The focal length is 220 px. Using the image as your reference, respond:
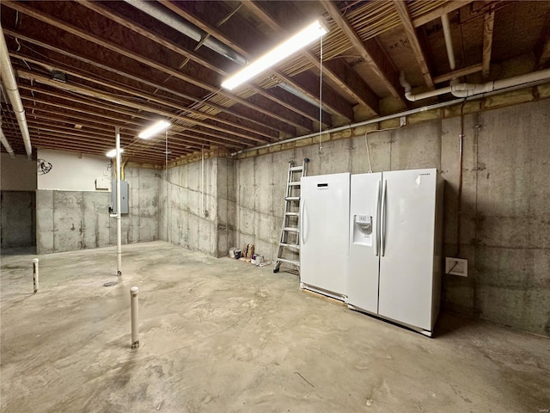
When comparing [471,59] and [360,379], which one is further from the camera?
[471,59]

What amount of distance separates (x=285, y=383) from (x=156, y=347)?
1394 millimetres

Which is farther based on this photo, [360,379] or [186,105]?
[186,105]

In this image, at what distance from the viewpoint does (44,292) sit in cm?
364

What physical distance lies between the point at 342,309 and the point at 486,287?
1812mm

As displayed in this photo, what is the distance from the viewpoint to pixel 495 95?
9.07 ft

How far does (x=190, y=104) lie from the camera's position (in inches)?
136

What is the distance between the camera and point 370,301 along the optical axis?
2898 mm

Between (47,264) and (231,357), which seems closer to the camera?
(231,357)

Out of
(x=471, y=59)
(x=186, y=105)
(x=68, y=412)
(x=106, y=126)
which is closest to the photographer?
(x=68, y=412)

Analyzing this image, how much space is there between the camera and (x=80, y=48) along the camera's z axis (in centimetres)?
226

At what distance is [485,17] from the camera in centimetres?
181

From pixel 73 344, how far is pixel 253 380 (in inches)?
79.0

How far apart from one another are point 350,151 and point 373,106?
831 millimetres

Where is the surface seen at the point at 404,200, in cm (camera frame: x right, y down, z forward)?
(155, -7, 266)

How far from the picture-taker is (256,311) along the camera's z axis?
3.04 meters

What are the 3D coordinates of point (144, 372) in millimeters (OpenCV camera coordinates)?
(-1148, 1458, 1961)

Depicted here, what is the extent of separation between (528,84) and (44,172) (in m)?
10.6

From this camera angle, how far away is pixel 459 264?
2.96 metres

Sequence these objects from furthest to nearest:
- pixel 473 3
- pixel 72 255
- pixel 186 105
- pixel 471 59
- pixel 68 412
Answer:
pixel 72 255, pixel 186 105, pixel 471 59, pixel 473 3, pixel 68 412

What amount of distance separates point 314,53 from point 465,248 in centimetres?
306

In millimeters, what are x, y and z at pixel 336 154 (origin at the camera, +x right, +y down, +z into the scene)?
(1167, -988, 4227)

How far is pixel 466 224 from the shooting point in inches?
116
